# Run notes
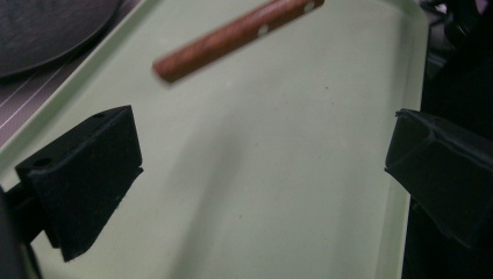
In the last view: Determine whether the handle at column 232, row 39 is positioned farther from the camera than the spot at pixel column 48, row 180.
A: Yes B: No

A

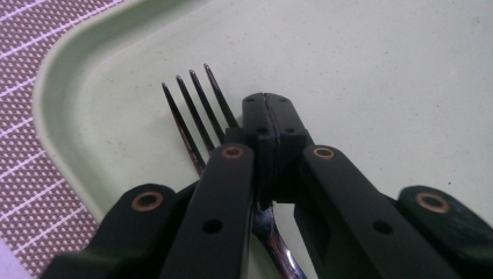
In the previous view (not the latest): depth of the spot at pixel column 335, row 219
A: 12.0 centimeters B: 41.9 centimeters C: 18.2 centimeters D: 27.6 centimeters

C

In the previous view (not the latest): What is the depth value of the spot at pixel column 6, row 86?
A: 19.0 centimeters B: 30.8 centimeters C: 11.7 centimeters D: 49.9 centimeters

A

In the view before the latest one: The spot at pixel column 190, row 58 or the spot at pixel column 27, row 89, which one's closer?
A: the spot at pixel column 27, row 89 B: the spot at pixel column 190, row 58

B

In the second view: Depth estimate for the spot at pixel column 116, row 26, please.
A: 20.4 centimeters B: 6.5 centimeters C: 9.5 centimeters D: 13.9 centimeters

C

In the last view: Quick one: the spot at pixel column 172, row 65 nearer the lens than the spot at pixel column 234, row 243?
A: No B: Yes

A

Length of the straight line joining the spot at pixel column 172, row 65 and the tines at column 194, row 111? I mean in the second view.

2.1 centimeters

